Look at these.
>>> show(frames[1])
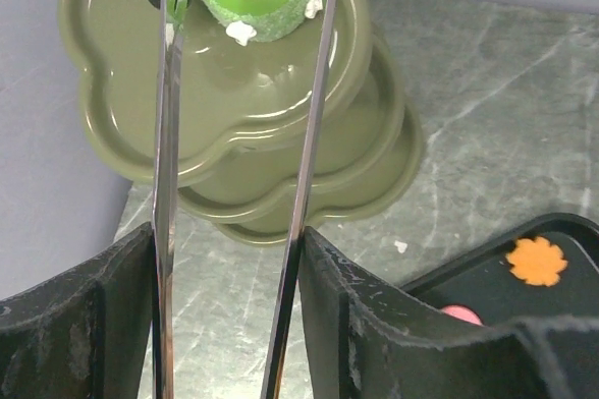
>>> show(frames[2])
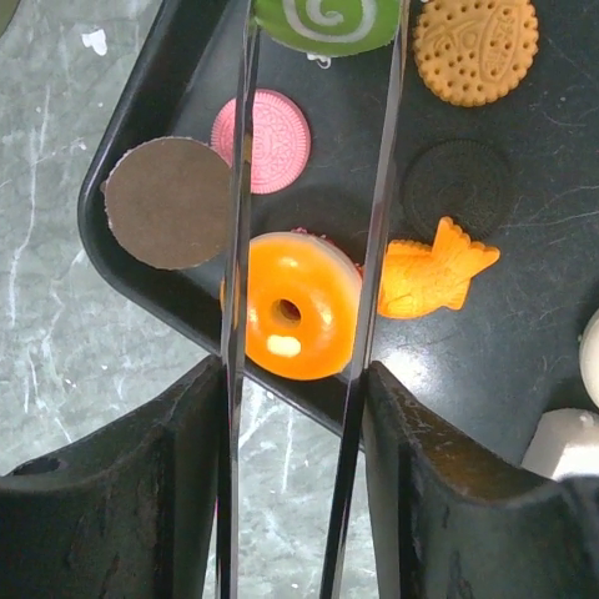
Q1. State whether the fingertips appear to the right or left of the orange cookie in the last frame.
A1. left

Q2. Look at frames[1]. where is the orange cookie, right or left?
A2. right

